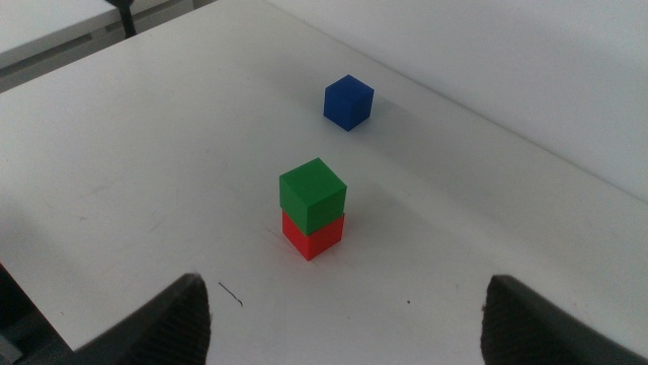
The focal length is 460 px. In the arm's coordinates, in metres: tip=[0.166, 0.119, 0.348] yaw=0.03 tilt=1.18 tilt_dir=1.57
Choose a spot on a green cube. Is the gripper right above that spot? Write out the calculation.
Green cube: at (313, 191)
Where the gripper would land: below the picture
Offset right in the picture ≈ -0.002 m
Offset up in the picture ≈ 0.264 m
Picture right, in the arm's axes = (cos(yaw), sin(yaw)) = (cos(0.03), sin(0.03)) = (1.000, 0.030)
Picture up, in the arm's axes = (-sin(yaw), cos(yaw)) = (-0.030, 1.000)
Move = offset right × picture right + offset up × picture up = -0.002 × (1.000, 0.030) + 0.264 × (-0.030, 1.000) = (-0.010, 0.264) m
Target = tip + move = (0.166, 0.119) + (-0.010, 0.264) = (0.156, 0.383) m
Distance to move = √((-0.010)² + 0.264²) = 0.264 m
Lined up (within 0.02 m)? 0.264 ≥ 0.02, so no
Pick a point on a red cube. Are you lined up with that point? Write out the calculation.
Red cube: at (313, 237)
Where the gripper would land: below the picture
Offset right in the picture ≈ 0.002 m
Offset up in the picture ≈ 0.255 m
Picture right, in the arm's axes = (cos(yaw), sin(yaw)) = (cos(0.03), sin(0.03)) = (1.000, 0.030)
Picture up, in the arm's axes = (-sin(yaw), cos(yaw)) = (-0.030, 1.000)
Move = offset right × picture right + offset up × picture up = 0.002 × (1.000, 0.030) + 0.255 × (-0.030, 1.000) = (-0.006, 0.255) m
Target = tip + move = (0.166, 0.119) + (-0.006, 0.255) = (0.160, 0.374) m
Distance to move = √((-0.006)² + 0.255²) = 0.255 m
Lined up (within 0.02 m)? 0.255 ≥ 0.02, so no
